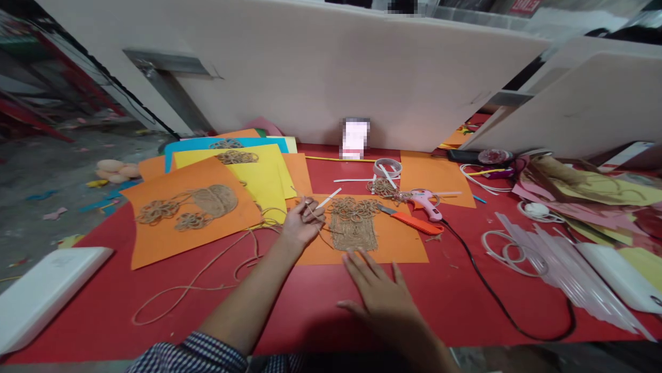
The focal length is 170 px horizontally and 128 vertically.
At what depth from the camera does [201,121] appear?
0.538 metres

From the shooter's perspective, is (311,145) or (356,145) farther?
(311,145)

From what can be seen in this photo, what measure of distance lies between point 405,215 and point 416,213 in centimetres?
3.8

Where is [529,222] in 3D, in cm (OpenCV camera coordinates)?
(52.7, 12.5, 40.1)

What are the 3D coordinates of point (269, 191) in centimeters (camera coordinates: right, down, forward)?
(-14.7, 1.5, 42.2)

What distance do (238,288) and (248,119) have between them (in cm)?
54.4

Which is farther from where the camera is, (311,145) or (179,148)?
(311,145)

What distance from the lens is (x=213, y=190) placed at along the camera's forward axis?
396 mm

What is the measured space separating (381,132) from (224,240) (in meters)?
0.567

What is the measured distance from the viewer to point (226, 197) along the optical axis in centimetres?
39.4

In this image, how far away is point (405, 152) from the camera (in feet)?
2.011

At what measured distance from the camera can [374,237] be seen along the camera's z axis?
1.175 ft

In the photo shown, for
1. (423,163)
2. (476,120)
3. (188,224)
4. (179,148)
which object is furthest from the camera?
(476,120)

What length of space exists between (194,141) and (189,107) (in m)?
0.143

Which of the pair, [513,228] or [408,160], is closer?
[513,228]

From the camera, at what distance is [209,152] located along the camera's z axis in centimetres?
43.3

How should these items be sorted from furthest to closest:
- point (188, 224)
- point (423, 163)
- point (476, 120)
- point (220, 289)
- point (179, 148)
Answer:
point (476, 120)
point (423, 163)
point (179, 148)
point (188, 224)
point (220, 289)

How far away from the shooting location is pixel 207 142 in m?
0.459

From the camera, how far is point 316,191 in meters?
0.459

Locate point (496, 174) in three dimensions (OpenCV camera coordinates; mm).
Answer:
(550, -52, 509)

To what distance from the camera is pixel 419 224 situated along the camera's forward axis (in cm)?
37.4

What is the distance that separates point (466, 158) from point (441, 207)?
305 millimetres

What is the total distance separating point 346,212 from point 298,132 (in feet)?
1.247
